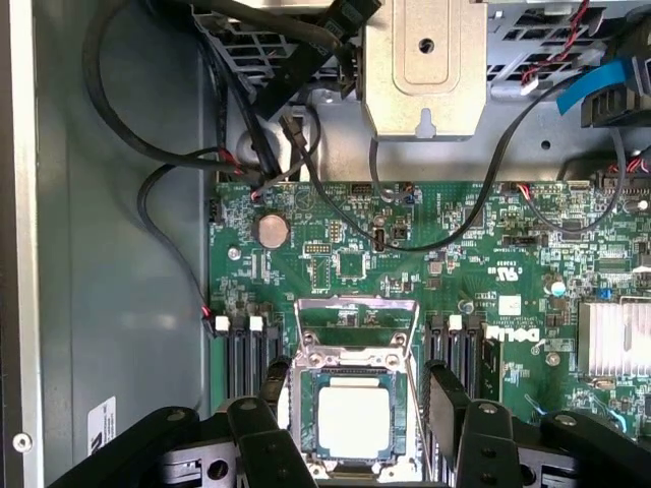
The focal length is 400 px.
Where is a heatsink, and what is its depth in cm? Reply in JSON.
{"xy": [615, 341], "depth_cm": 23.0}
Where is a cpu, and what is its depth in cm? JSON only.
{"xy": [353, 421], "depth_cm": 24.2}
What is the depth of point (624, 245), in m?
0.24
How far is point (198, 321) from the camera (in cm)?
24.1
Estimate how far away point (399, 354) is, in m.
0.24
